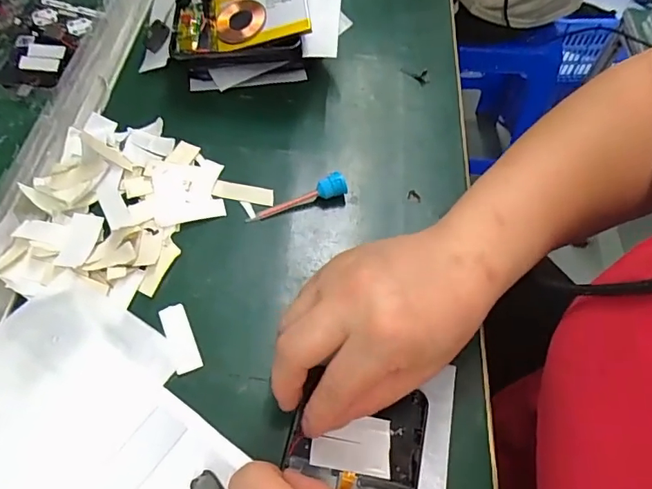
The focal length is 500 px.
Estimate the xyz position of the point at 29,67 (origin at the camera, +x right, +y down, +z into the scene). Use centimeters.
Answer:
(-25.8, -15.4, 43.5)

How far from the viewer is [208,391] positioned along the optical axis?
29.3cm

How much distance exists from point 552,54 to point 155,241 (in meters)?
0.977

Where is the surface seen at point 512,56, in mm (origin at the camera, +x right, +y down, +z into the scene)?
(376, -379, 1010)

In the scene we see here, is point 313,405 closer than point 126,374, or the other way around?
point 313,405

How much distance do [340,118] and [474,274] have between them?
0.216m

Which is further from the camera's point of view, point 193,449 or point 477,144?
point 477,144

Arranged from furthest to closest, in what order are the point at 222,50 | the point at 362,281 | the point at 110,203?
the point at 222,50, the point at 110,203, the point at 362,281

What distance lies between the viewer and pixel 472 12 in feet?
2.994

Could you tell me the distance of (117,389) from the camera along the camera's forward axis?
291 millimetres

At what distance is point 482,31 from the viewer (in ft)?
3.128

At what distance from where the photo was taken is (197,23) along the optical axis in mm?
416

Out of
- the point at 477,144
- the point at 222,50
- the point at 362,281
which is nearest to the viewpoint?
the point at 362,281

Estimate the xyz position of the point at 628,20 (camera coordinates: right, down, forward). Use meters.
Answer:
(0.689, -0.511, 1.145)

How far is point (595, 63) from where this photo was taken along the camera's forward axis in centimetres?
127.2

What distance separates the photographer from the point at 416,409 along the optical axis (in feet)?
0.921

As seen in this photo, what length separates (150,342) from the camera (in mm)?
303

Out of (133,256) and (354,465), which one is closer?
(354,465)

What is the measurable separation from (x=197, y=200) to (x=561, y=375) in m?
0.257

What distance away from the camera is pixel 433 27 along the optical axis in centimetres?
50.1

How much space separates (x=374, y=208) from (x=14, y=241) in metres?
0.248

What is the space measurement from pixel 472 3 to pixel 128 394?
888 millimetres

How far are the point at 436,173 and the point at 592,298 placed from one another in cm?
17.8
